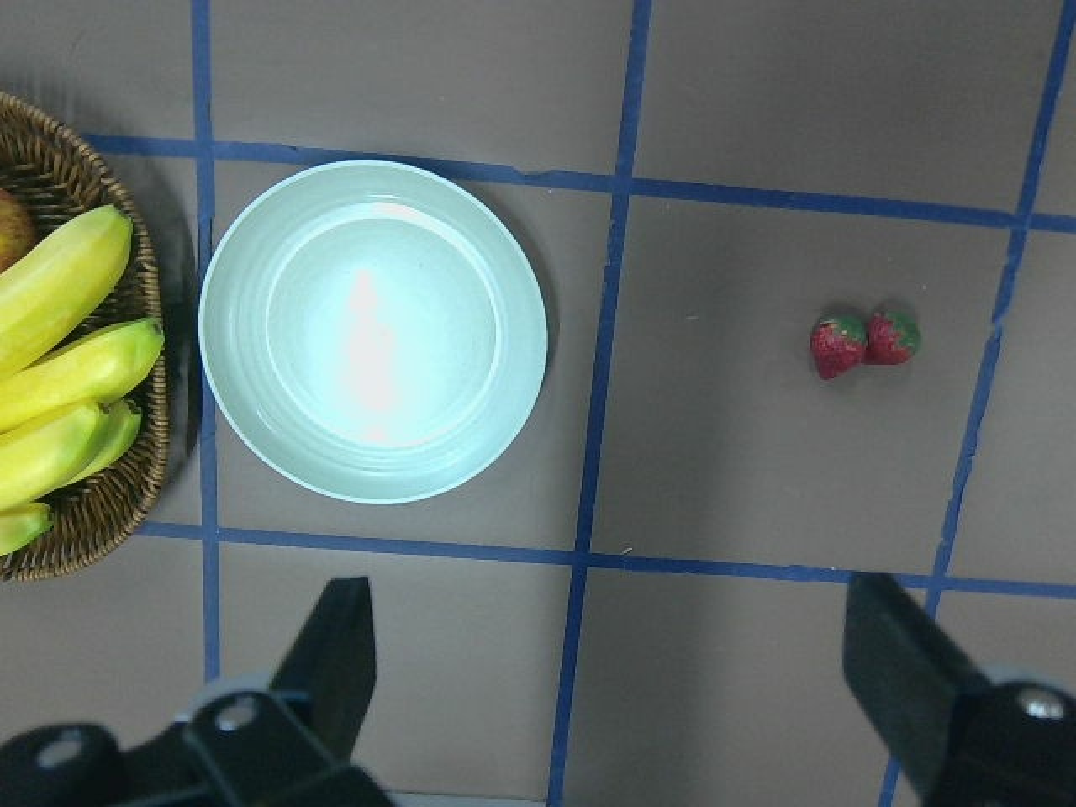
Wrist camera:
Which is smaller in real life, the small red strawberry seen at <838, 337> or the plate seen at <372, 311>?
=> The small red strawberry.
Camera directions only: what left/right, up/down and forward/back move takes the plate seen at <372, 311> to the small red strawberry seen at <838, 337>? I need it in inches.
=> 10.7 in to the right, 0.6 in down and 0.3 in back.
